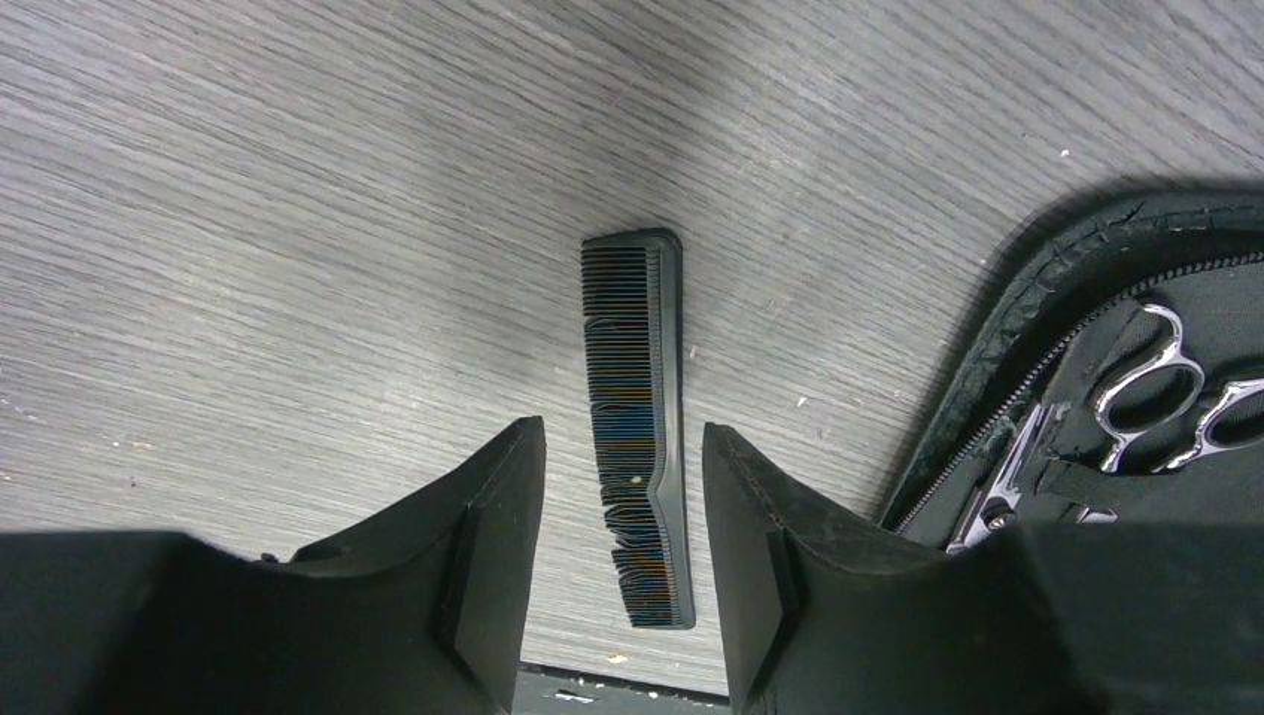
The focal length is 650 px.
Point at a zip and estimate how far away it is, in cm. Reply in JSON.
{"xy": [1033, 376], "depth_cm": 14.3}
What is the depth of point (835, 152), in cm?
12.3
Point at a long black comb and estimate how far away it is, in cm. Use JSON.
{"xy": [634, 276], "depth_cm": 13.6}
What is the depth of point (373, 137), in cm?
11.7
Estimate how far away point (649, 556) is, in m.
0.203
